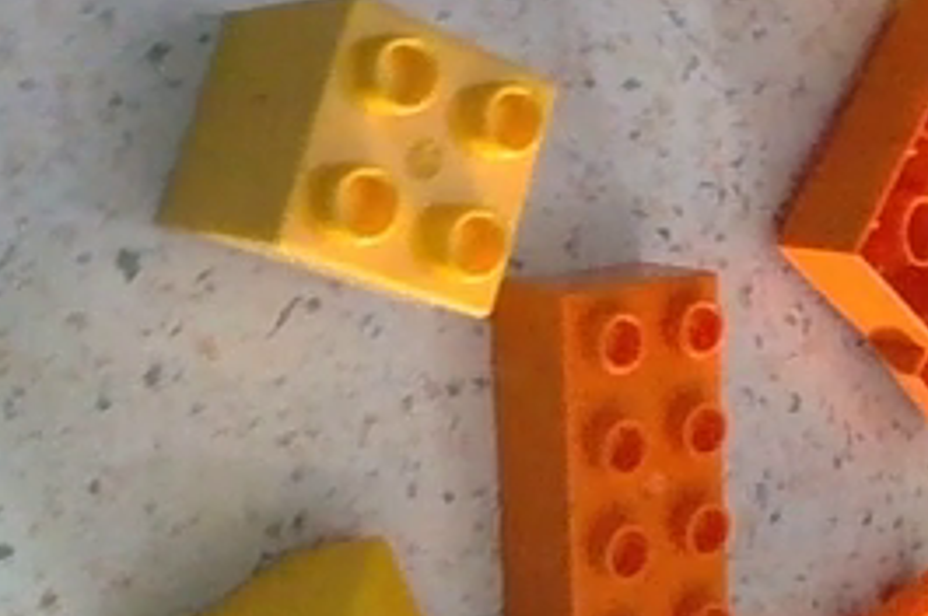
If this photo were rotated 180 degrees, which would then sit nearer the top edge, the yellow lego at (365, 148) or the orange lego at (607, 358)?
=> the orange lego
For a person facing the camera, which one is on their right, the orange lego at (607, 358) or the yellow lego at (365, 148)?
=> the yellow lego
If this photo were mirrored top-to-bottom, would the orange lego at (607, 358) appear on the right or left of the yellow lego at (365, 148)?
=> right
